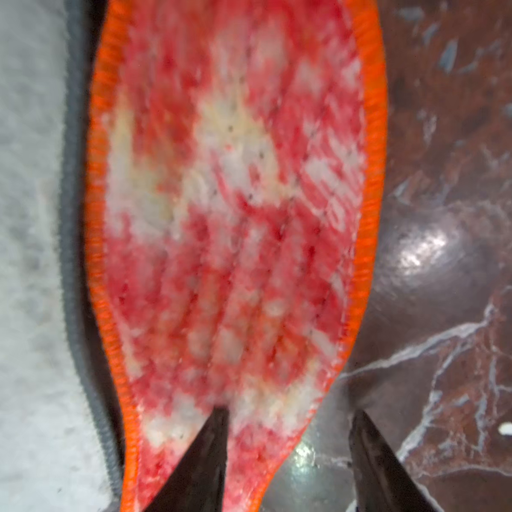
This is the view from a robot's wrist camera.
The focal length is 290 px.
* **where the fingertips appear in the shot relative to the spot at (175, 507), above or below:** above
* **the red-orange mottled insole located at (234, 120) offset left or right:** 1 centimeter left
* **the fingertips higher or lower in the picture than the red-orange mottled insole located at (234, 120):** lower
